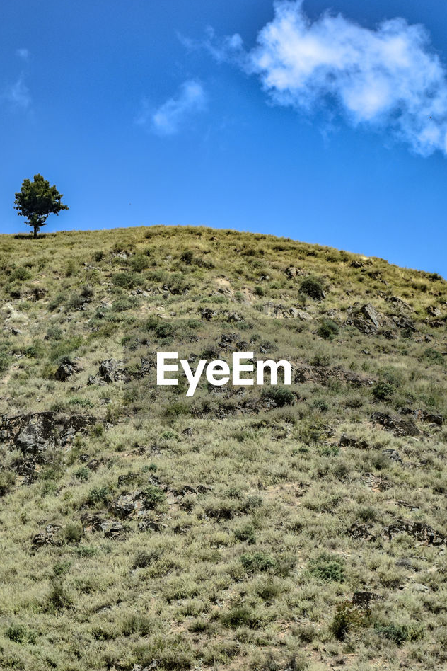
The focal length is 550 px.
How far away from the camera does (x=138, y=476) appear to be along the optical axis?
61.4ft

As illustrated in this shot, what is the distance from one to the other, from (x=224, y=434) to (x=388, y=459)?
627 cm

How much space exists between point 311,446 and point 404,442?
144 inches

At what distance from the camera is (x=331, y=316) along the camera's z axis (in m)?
38.5

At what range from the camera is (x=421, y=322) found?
41.6 m

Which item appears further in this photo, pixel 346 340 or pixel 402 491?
pixel 346 340

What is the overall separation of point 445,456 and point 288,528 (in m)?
7.84

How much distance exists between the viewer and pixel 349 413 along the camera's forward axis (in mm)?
23171

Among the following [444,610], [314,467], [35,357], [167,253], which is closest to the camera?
[444,610]

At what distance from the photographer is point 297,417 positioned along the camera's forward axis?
74.4 feet

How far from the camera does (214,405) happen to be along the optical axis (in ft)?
77.5

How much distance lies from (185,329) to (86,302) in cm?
946

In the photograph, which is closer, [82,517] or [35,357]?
[82,517]

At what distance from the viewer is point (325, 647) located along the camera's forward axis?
11.2 metres

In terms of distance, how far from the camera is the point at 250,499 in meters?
17.0

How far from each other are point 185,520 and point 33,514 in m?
5.34

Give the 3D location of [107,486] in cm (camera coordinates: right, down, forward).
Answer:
(-400, 520, 1844)

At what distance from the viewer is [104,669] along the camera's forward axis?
10896 millimetres

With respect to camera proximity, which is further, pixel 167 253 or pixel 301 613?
pixel 167 253

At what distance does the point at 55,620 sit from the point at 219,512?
582cm

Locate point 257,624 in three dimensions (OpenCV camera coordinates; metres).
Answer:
(0.78, 6.55, 12.03)

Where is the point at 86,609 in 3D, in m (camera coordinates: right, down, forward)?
(-3.35, 6.71, 12.94)

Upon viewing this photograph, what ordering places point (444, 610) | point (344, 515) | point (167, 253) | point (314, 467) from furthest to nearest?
1. point (167, 253)
2. point (314, 467)
3. point (344, 515)
4. point (444, 610)
